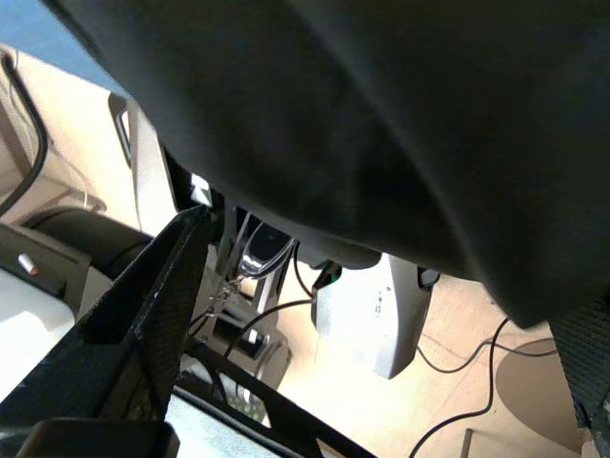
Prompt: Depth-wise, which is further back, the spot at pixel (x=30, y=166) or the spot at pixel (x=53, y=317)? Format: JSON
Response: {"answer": "spot at pixel (x=30, y=166)"}

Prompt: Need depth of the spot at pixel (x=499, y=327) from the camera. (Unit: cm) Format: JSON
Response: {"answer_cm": 94.9}

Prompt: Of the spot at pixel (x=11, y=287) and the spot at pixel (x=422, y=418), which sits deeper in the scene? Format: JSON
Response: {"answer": "spot at pixel (x=422, y=418)"}

